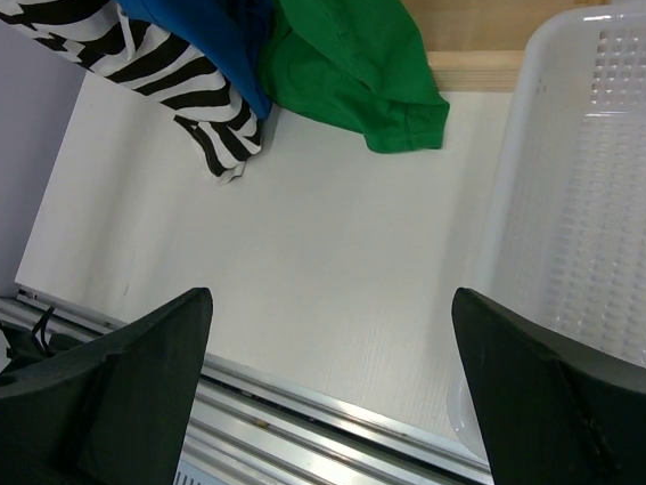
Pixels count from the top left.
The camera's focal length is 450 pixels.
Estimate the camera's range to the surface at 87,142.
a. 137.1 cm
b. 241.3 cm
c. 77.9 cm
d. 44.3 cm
c
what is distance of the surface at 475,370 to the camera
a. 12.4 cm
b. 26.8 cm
a
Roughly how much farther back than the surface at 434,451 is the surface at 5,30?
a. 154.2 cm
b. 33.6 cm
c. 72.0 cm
b
